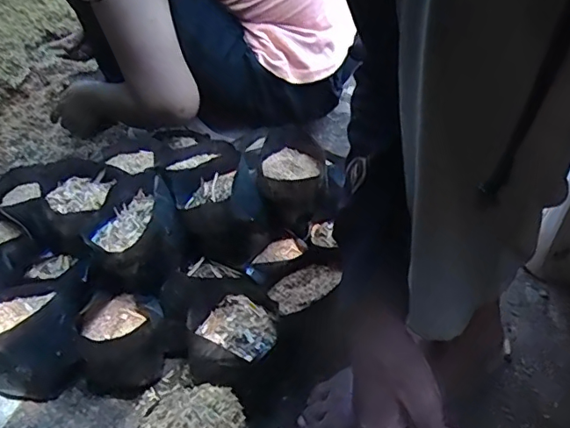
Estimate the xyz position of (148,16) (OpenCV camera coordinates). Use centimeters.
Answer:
(-17.9, -26.0, 69.1)

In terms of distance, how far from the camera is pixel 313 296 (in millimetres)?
558

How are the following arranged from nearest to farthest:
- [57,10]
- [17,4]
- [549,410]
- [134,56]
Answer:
[549,410], [134,56], [17,4], [57,10]

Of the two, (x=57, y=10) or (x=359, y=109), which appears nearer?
(x=359, y=109)

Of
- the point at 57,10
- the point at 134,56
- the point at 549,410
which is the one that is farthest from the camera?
the point at 57,10

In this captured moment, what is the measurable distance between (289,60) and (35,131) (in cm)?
55.9

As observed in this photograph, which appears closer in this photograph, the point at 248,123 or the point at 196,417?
the point at 196,417

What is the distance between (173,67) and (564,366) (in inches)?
24.38

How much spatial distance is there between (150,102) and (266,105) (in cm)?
19.1

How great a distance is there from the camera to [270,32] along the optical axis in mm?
774

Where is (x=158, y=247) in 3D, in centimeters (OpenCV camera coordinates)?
(-12.8, 3.4, 53.3)

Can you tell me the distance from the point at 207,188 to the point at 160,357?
0.191 meters

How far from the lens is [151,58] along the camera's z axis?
2.360 feet

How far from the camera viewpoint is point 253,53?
80.4cm

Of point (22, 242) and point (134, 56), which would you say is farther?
point (134, 56)

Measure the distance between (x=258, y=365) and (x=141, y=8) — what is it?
477 millimetres

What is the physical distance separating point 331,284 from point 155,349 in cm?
19.6

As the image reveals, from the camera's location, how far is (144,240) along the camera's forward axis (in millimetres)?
513

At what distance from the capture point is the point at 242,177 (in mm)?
572

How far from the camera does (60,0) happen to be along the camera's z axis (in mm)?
1021

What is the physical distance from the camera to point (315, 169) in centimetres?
62.4

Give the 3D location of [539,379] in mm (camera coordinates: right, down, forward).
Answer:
(265, 172, 550)

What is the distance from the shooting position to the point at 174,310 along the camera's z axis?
545 millimetres
